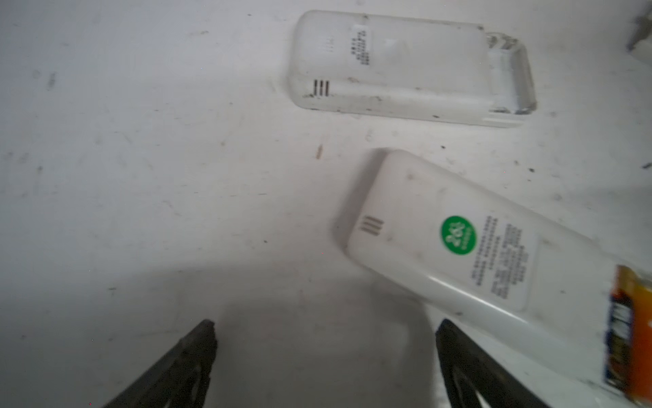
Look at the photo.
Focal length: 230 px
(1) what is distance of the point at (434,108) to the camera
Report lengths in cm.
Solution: 11.7 centimetres.
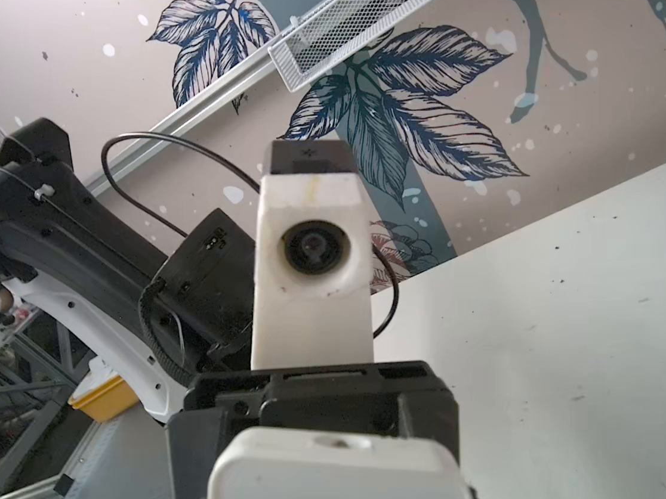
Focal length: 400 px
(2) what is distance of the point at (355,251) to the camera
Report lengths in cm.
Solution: 12.4 centimetres.
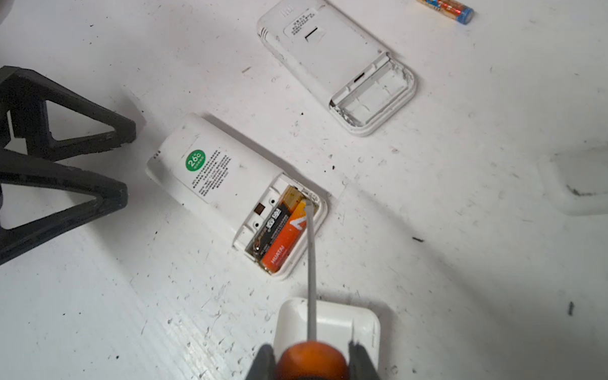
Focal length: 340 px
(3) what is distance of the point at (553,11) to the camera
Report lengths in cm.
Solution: 20.9 centimetres.
